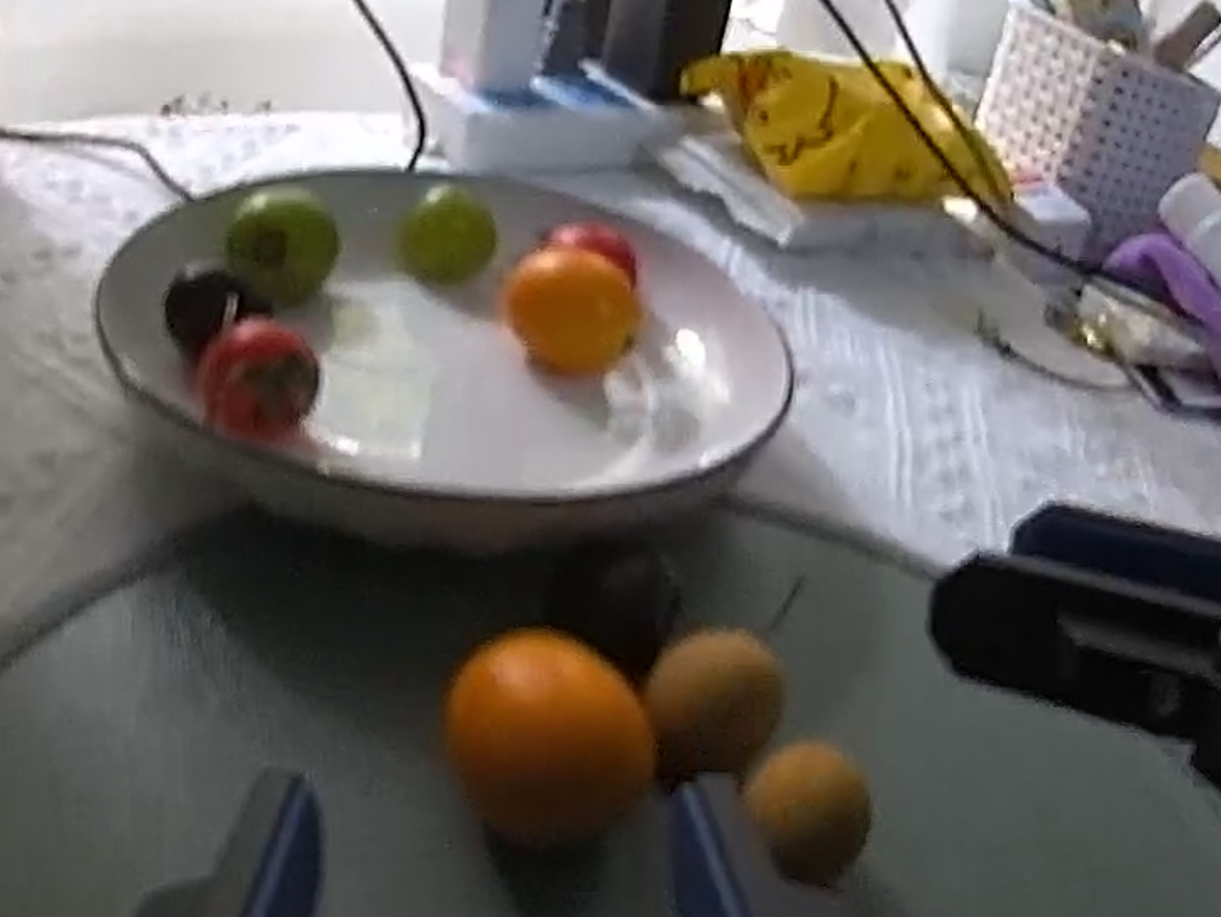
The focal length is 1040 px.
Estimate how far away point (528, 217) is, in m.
0.318
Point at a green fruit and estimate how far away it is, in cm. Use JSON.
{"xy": [281, 237], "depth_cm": 27.4}
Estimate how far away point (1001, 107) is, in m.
0.457
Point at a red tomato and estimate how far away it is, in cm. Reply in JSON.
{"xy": [261, 374], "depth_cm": 21.9}
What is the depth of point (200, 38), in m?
1.536
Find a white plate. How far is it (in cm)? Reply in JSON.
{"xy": [430, 437], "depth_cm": 25.3}
